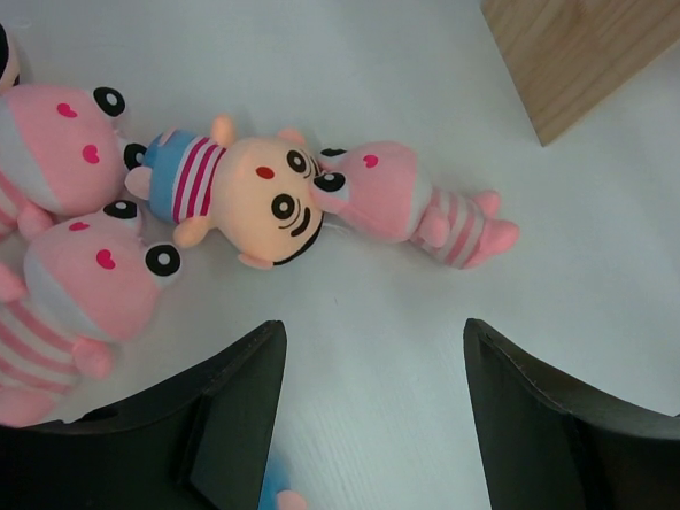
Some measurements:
<question>Would nudging the camera rightward bring the pink-striped shirt at (33,347) closer to the middle of the view?</question>
<answer>No.</answer>
<question>Which direction, left or right, do you sweep the pink striped toy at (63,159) to get it farther from the gripper, as the camera sees it?</question>
<answer>Left.</answer>
<question>If the pink striped toy were slid right in the camera's view with the gripper held still, would the two get closer?</question>
<answer>Yes.</answer>
